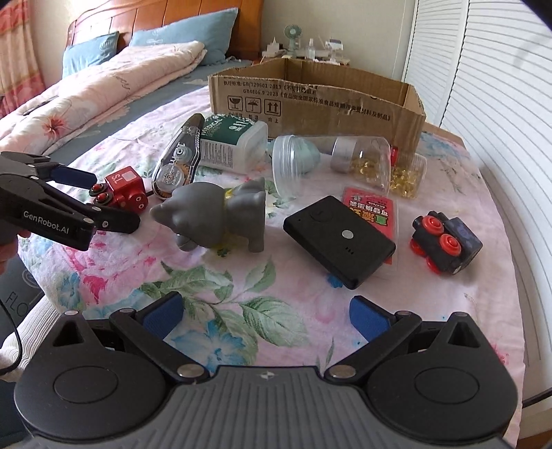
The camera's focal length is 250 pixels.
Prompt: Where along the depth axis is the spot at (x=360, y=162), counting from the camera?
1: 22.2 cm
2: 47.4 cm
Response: 1

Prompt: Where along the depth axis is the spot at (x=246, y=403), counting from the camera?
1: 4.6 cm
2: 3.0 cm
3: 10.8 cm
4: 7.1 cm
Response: 1

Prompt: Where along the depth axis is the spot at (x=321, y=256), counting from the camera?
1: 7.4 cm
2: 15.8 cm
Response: 2

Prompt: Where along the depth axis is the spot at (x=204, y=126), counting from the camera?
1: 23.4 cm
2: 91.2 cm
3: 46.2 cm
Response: 1

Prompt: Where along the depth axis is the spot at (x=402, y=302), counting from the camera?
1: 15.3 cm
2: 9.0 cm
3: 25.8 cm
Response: 1

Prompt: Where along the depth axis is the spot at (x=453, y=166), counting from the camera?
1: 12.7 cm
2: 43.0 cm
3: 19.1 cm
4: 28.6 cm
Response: 4

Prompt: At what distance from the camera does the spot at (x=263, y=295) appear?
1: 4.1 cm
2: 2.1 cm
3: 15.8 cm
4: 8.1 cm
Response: 3

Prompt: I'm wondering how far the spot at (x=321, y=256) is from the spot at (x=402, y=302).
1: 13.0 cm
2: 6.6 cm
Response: 2

